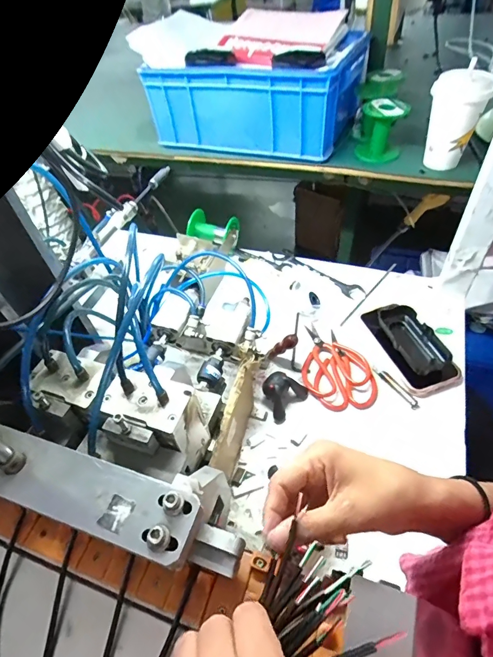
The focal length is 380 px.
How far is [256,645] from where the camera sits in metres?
0.180

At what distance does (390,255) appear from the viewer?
1.223 metres

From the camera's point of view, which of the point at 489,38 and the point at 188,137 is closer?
the point at 188,137

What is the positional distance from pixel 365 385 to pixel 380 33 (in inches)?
24.39

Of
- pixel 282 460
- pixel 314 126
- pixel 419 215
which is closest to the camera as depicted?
pixel 282 460

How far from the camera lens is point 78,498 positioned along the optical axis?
23.9 cm

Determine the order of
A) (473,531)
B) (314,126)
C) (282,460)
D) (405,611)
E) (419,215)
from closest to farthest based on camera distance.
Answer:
(405,611) → (473,531) → (282,460) → (314,126) → (419,215)

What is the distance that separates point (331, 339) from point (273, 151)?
0.322m

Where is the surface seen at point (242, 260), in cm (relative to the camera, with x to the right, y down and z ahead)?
(-0.6, -12.3, 69.5)

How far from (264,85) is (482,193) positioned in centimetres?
33.9

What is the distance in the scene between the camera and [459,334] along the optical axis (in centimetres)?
54.8

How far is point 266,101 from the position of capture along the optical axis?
0.576 m

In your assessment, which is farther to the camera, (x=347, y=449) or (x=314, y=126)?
(x=314, y=126)

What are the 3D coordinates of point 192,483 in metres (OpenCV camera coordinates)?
(-0.033, 0.096, 0.238)

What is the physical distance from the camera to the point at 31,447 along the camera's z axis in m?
0.265

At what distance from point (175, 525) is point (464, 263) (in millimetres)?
524

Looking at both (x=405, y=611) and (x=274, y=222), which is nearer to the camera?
(x=405, y=611)

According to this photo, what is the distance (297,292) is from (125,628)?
0.470 metres

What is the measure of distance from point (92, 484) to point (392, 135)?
68.9 centimetres

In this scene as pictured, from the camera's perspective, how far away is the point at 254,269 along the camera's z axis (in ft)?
2.257

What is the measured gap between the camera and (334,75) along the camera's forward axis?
535 millimetres

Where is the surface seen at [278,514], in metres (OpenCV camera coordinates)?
(0.022, 0.128, 0.264)

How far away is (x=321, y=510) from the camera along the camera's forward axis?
25.7 centimetres
